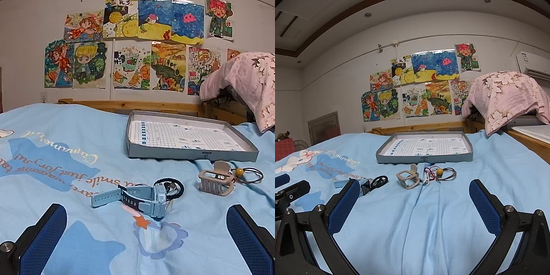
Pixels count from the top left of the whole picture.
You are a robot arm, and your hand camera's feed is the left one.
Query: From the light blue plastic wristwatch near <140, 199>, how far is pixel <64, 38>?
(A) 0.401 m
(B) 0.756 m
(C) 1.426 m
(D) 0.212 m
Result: (C) 1.426 m
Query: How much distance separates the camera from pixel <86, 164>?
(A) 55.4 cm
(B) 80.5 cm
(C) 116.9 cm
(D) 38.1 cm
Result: (D) 38.1 cm
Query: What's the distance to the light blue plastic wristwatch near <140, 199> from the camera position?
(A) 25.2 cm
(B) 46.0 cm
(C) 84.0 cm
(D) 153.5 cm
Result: (A) 25.2 cm
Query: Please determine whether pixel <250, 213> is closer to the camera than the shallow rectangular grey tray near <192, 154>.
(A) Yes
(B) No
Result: (A) Yes
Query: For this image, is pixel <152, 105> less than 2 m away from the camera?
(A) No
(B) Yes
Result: (B) Yes
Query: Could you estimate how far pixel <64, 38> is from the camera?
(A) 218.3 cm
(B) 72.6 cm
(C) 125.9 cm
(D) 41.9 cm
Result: (C) 125.9 cm
